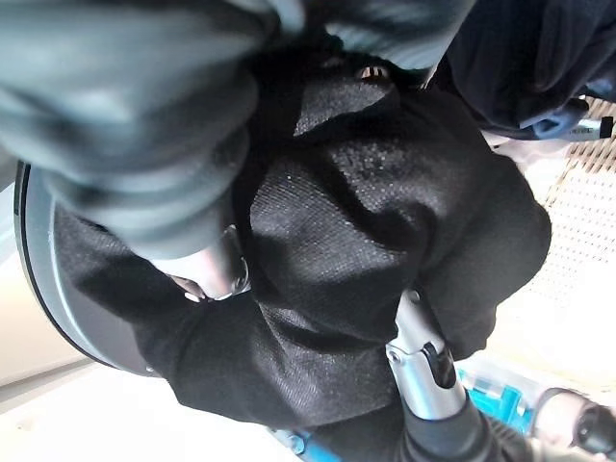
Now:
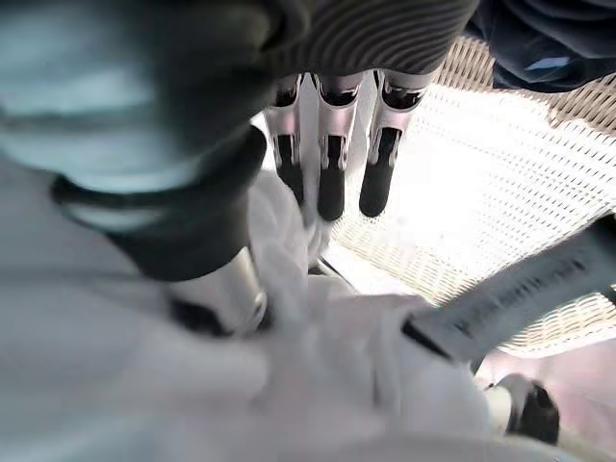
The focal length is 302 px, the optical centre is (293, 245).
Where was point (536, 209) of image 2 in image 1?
[572, 243]
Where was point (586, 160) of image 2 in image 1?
[608, 191]
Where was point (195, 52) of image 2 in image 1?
on the gripper
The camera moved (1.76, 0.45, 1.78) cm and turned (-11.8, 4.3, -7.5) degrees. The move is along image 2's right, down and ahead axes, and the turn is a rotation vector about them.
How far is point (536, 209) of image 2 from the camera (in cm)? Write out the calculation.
Match in image 1: (572, 243)
Lens distortion: small
Without the rotation = (572, 243) rotated by (11.8, -4.3, 7.5) degrees = (537, 216)
Shift in y = 216 - 209 = 7 px, too small to triangulate
Estimated depth: about 33.0 cm
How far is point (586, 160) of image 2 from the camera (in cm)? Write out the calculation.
Match in image 1: (608, 191)
Lens distortion: small
Without the rotation = (608, 191) rotated by (11.8, -4.3, 7.5) degrees = (584, 170)
Shift in y = 170 - 160 = 10 px
Pixels from centre = 170 - 245 = -75 px
Depth = (focal length * move down - pixels from centre * move ahead) / shift = (302 * 0.45 - (-75) * 1.78) / 10 = (135.9 - (-133.5)) / 10 = 269.4 / 10 = 26.9 cm
